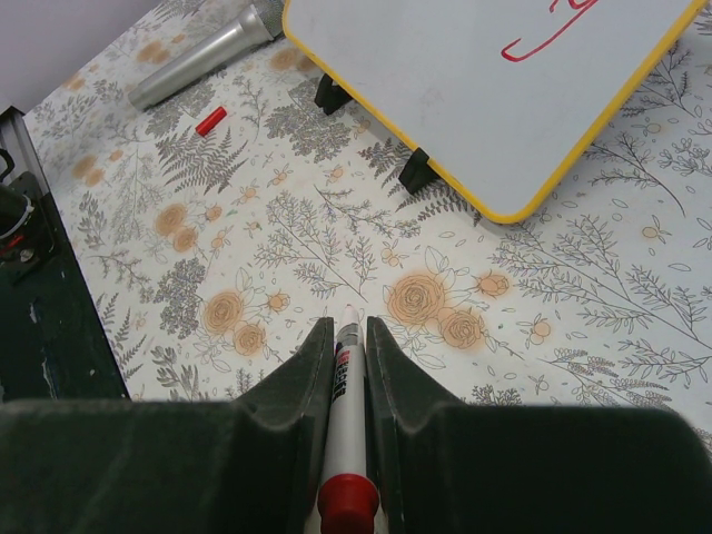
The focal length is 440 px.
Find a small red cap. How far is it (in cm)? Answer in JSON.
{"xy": [204, 128], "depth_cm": 50.7}
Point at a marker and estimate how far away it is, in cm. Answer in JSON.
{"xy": [347, 503], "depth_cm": 7.2}
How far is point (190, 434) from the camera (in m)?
0.033
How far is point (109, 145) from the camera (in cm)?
57.8
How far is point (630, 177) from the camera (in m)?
0.310
